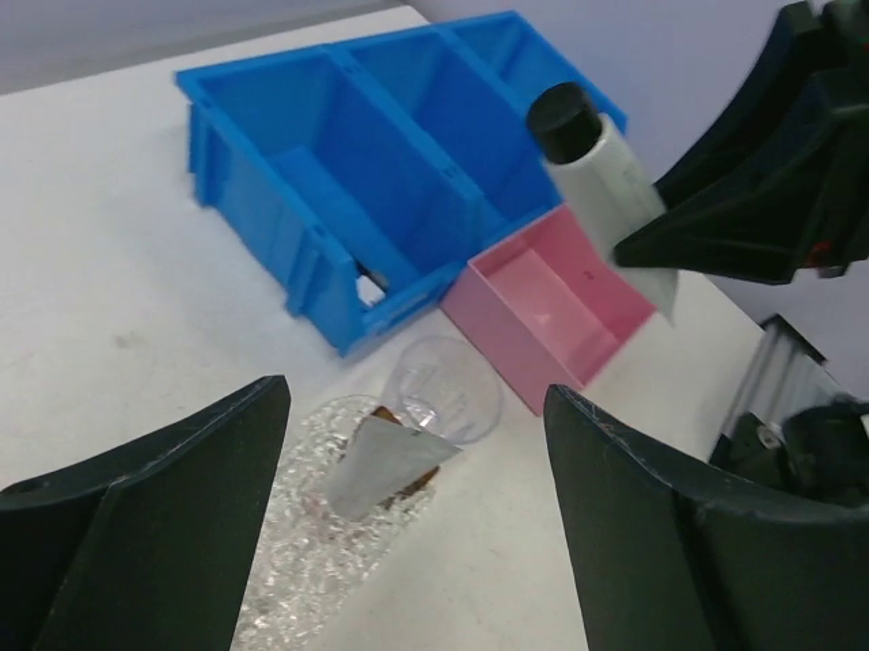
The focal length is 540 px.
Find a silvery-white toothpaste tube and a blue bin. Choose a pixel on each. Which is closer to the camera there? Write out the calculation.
Silvery-white toothpaste tube: pixel (602, 182), depth: about 22.9 cm
Blue bin: pixel (382, 155), depth: about 49.4 cm
Comparison: 22.9 < 49.4
Closer to the camera: silvery-white toothpaste tube
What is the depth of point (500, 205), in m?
0.622
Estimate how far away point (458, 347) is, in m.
0.510
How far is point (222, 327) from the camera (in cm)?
43.0
